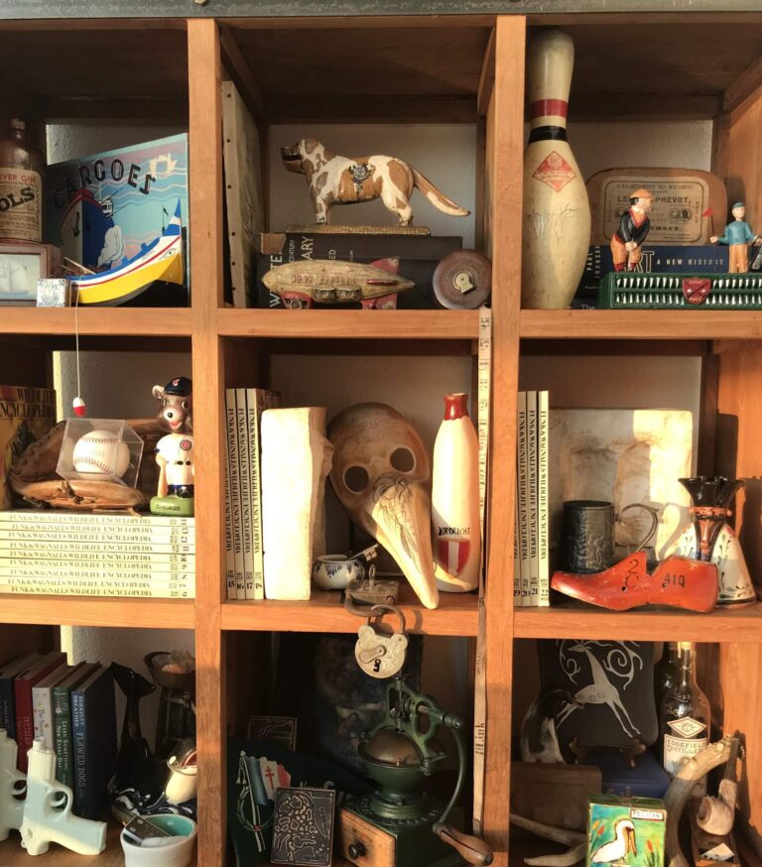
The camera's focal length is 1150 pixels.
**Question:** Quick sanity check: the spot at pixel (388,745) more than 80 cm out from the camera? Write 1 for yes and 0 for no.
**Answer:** 1

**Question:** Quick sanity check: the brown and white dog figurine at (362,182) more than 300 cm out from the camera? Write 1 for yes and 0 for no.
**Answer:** 0

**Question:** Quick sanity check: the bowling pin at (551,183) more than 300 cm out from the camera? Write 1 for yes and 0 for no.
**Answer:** 0

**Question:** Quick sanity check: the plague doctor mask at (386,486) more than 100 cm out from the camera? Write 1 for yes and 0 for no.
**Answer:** 1

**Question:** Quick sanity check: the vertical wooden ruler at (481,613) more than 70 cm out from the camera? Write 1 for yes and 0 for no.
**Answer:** 1

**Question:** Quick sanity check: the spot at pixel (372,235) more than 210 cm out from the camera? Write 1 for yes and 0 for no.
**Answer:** 0

